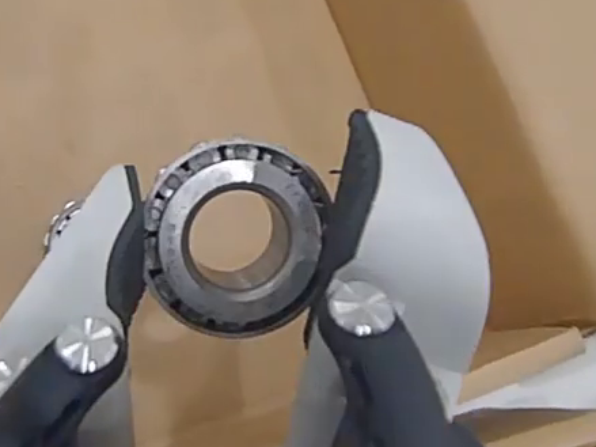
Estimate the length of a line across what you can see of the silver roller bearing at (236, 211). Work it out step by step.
Actual span: about 3.6 cm
Endpoints: (216, 333), (248, 141)
Span in the image = sqrt((248 - 216)^2 + (333 - 141)^2) = 195 px
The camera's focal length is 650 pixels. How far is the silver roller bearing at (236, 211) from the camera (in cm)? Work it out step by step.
Distance from the camera = focal length * actual span / span in the image = 650 * 3.6 / 195 = 12.0 cm
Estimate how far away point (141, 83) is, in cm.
26.1
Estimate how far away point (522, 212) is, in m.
0.206
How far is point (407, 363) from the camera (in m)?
0.079
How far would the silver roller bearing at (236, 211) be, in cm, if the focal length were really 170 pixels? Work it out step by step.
Distance from the camera = focal length * actual span / span in the image = 170 * 3.6 / 195 = 3.1 cm
